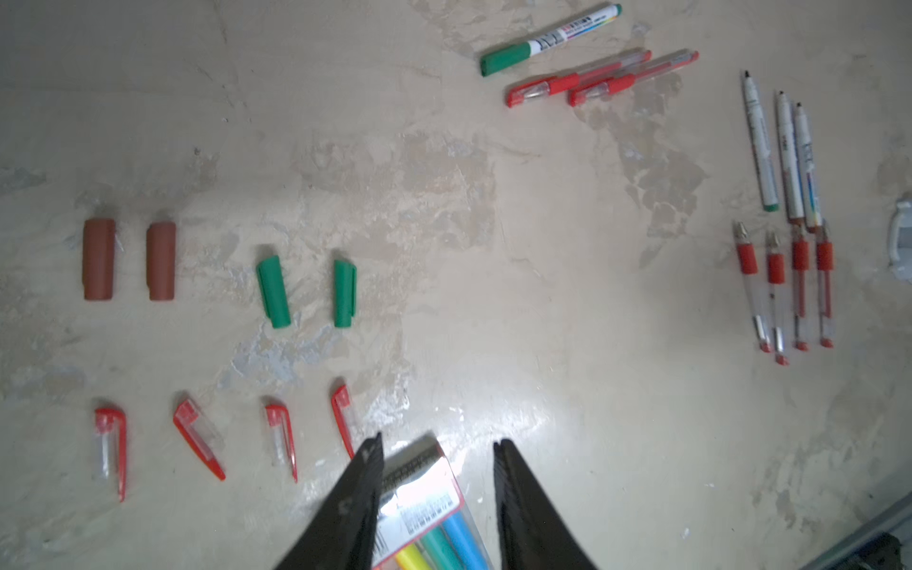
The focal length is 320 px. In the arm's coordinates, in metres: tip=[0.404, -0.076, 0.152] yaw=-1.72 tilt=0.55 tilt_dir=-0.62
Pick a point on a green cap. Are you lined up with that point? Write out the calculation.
Green cap: pixel (267, 270)
Where the gripper would land: (382, 355)
Error right in the image ≈ -0.071 m
Error up in the image ≈ 0.056 m
Image right, in the arm's axes = (cos(yaw), sin(yaw)) = (cos(-1.72), sin(-1.72)) = (-0.149, -0.989)
Image up, in the arm's axes = (-sin(yaw), cos(yaw)) = (0.989, -0.149)
Move = error right × image right + error up × image up = -0.071 × (-0.149, -0.989) + 0.056 × (0.989, -0.149) = (0.066, 0.062) m
Goal = tip + move = (0.404, -0.076) + (0.066, 0.062) = (0.470, -0.014) m
Distance to move = √(0.066² + 0.062²) = 0.091 m
Lined up (within 0.02 m)? 0.091 ≥ 0.02, so no
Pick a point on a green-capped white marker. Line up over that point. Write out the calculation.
Green-capped white marker: pixel (517, 52)
Where the gripper would land: (382, 355)
Error right in the image ≈ 0.099 m
Error up in the image ≈ 0.211 m
Image right, in the arm's axes = (cos(yaw), sin(yaw)) = (cos(-1.72), sin(-1.72)) = (-0.149, -0.989)
Image up, in the arm's axes = (-sin(yaw), cos(yaw)) = (0.989, -0.149)
Move = error right × image right + error up × image up = 0.099 × (-0.149, -0.989) + 0.211 × (0.989, -0.149) = (0.194, -0.129) m
Goal = tip + move = (0.404, -0.076) + (0.194, -0.129) = (0.598, -0.205) m
Distance to move = √(0.194² + (-0.129)²) = 0.233 m
Already lined up (within 0.02 m)? 0.233 ≥ 0.02, so no
